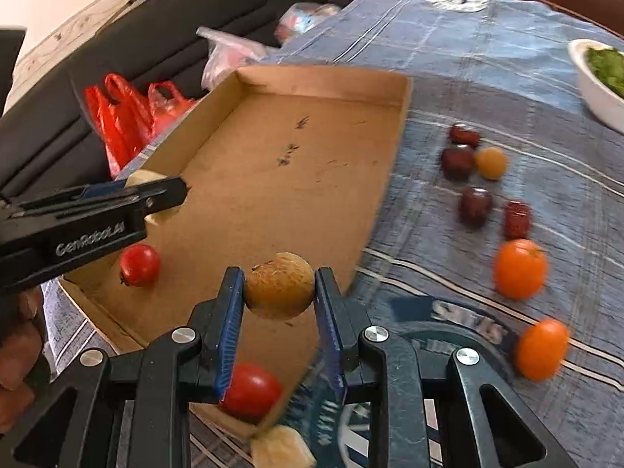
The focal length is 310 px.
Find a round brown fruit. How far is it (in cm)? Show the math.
Pixel: (279, 286)
Edges: (245, 286), (315, 286)
Apparent span = 315 - 245 = 70 px
Physical span ≈ 2.5 cm
Depth = focal length × physical span / apparent span = 310 × 2.5 / 70 = 11.1 cm
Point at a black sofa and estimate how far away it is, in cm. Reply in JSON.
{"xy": [192, 0], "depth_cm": 94.1}
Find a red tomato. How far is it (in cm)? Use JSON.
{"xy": [250, 390], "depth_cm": 13.5}
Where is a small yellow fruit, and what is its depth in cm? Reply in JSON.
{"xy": [490, 163], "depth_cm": 18.8}
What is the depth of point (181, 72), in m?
0.998
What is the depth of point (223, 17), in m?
0.989
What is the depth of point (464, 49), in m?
0.310
